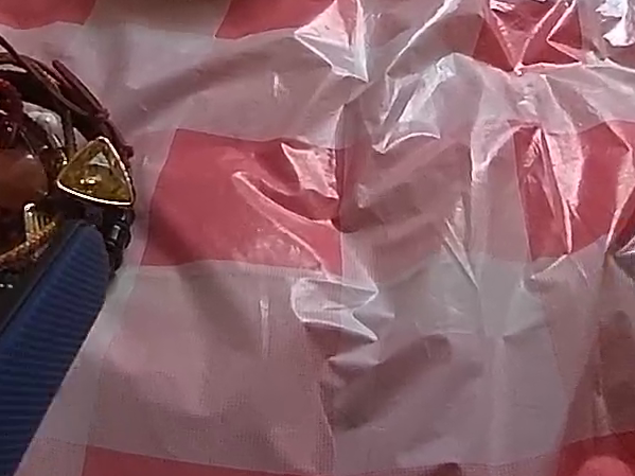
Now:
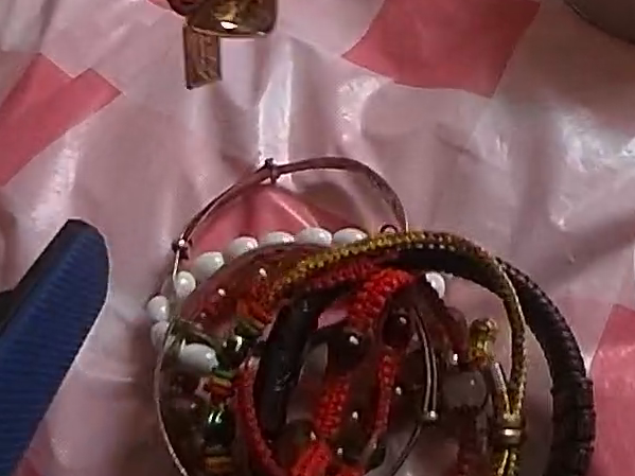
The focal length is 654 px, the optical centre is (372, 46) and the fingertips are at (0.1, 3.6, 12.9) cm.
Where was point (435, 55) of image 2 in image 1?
[43, 7]
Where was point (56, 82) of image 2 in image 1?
out of view
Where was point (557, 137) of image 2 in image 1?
[130, 37]
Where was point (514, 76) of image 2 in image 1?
[101, 9]
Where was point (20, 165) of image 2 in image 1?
out of view
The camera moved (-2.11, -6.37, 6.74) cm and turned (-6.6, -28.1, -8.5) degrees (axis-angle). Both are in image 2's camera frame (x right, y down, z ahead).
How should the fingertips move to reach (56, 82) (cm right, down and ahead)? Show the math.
Match in image 1: out of view, so can't triangulate
Estimated depth ≈ 21.3 cm
Right of the camera ≈ -11.2 cm
Down from the camera ≈ 1.3 cm
From the fingertips = (right, down, depth) - fingertips = (-11.2, 1.3, 21.3) - (0.1, 3.6, 12.9) = (-11.3, -2.3, 8.4) cm
If I closed now, would that point be between the fingertips? no
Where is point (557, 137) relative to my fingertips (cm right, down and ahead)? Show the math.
Match in image 1: (130, 37)
Lens distortion: small
With the camera's turn undone = (130, 37) rotated by (6.6, 28.1, 8.5) degrees = (469, -48)
Parallax in y = -48 - 137 = -185 px
Pixels from centre = -48 - 46 = -94 px
Depth = (focal length * move down - pixels from centre * move ahead) / parallax = (654 * (-6.37) - (-94) * 6.74) / (-185) = (-4165.98 - (-633.56)) / (-185) = -3532.42 / (-185) = 19.1 cm
Right of the camera ≈ 5.6 cm
Down from the camera ≈ 2.7 cm
From the fingertips = (right, down, depth) - fingertips = (5.6, 2.7, 19.1) - (0.1, 3.6, 12.9) = (5.5, -0.9, 6.2) cm
If I closed now, would that point be between the fingertips? no
